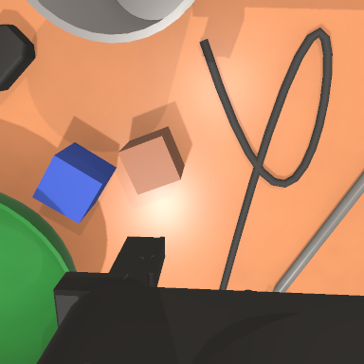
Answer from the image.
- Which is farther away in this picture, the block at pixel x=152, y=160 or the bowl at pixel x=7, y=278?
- The bowl.
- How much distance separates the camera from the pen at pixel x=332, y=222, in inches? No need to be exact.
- About 10 in.
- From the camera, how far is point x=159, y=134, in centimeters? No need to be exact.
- About 22 cm.
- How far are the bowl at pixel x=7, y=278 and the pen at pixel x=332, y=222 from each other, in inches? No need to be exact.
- About 10 in.
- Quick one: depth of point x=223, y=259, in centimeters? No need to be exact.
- About 27 cm.
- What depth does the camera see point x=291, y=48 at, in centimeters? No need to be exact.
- About 22 cm.
